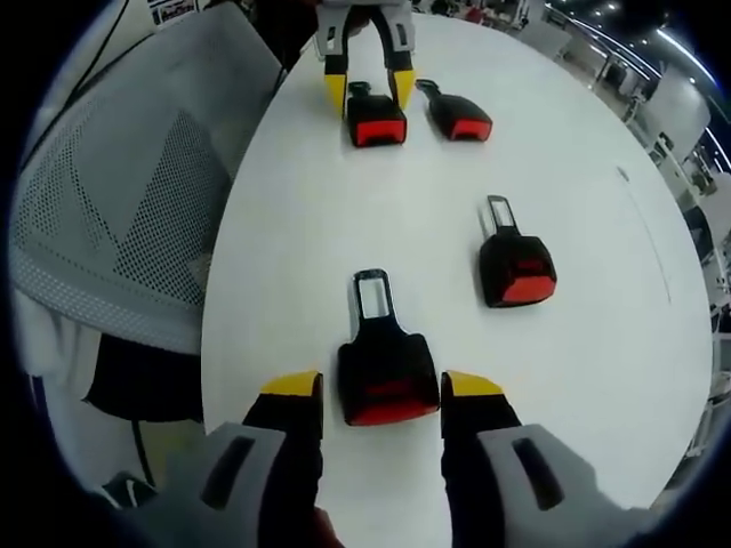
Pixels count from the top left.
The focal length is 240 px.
Can you tell me which is farther away, the spot at pixel x=368, y=475 or the spot at pixel x=436, y=254? Reply in plain English. Measured from the camera, the farther of the spot at pixel x=368, y=475 and the spot at pixel x=436, y=254 is the spot at pixel x=436, y=254.
So which is further, the spot at pixel x=555, y=206 or the spot at pixel x=498, y=223? Reply in plain English. Out of the spot at pixel x=555, y=206 and the spot at pixel x=498, y=223, the one further from the camera is the spot at pixel x=555, y=206.
Which is farther out, the spot at pixel x=329, y=306 or the spot at pixel x=403, y=73? Reply in plain English. For the spot at pixel x=329, y=306 versus the spot at pixel x=403, y=73, the deeper object is the spot at pixel x=403, y=73.
Depth of the spot at pixel x=372, y=110 from the viewer? A rough figure will do. Reply in plain English. The spot at pixel x=372, y=110 is at a depth of 190 mm.
What's the spatial distance between the spot at pixel x=436, y=254 and the spot at pixel x=372, y=110? A rough figure will do. Reply in plain English. The distance from the spot at pixel x=436, y=254 to the spot at pixel x=372, y=110 is 148 mm.
